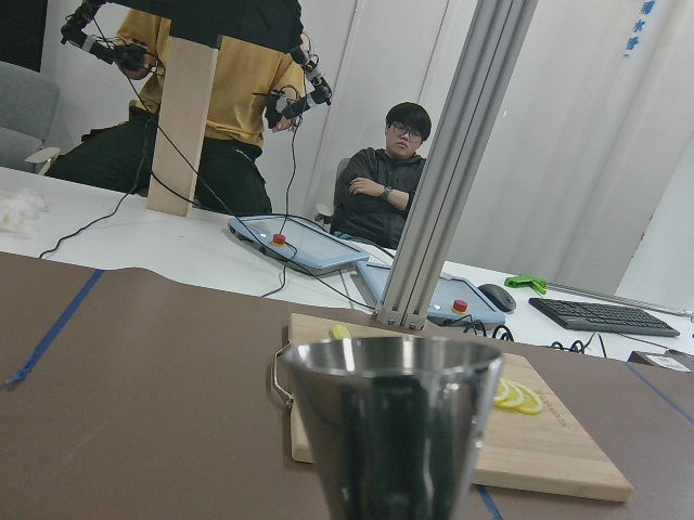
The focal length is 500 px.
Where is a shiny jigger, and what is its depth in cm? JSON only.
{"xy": [394, 408], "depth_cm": 18.5}
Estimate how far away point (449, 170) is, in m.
0.63
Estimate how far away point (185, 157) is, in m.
1.18
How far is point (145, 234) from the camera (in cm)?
105.2
